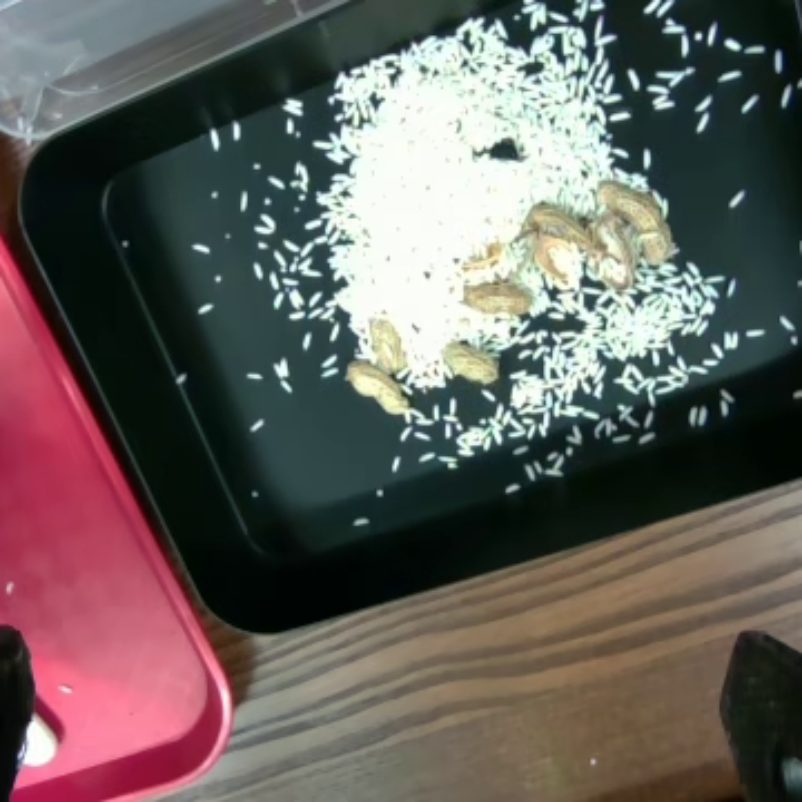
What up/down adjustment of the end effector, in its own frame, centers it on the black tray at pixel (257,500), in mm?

down 88

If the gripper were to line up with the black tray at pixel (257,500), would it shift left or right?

left

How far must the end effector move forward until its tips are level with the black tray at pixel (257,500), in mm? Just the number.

177

